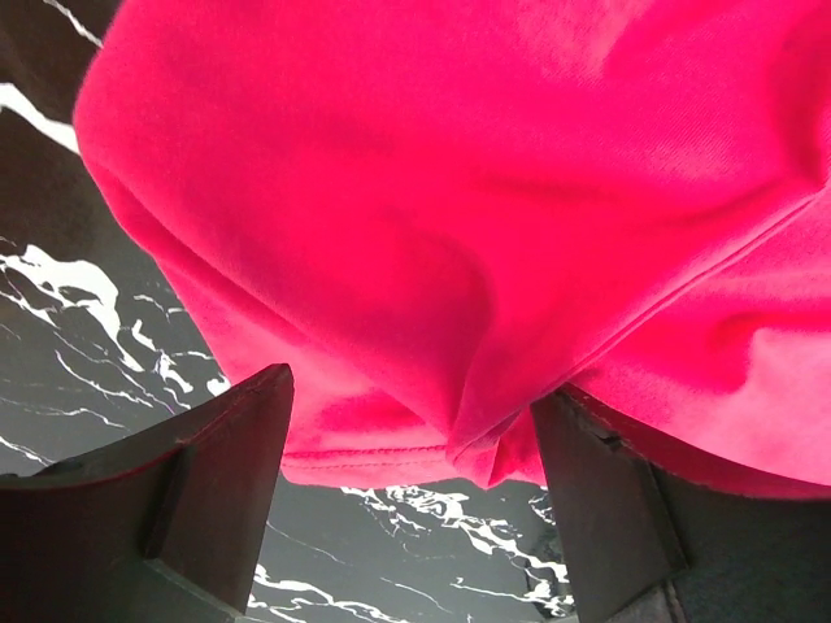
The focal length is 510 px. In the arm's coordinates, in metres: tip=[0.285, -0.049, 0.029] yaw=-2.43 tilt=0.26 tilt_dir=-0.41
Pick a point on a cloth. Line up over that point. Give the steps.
Cloth: pixel (455, 208)
Going straight down, the gripper lands at: (410, 381)
Error right in the picture: about 0.010 m
Error up in the picture: about 0.051 m
Picture right, in the arm's axes = (cos(yaw), sin(yaw)) = (cos(-2.43), sin(-2.43)) = (-0.757, -0.653)
Picture up, in the arm's axes = (-sin(yaw), cos(yaw)) = (0.653, -0.757)
Move = error right * picture right + error up * picture up = 0.010 * (-0.757, -0.653) + 0.051 * (0.653, -0.757) = (0.026, -0.045) m
Goal = tip + move = (0.285, -0.049) + (0.026, -0.045) = (0.311, -0.094) m
Distance to move = sqrt(0.026^2 + (-0.045)^2) = 0.052 m
Lined up already (within 0.02 m)? 0.052 >= 0.02, so no
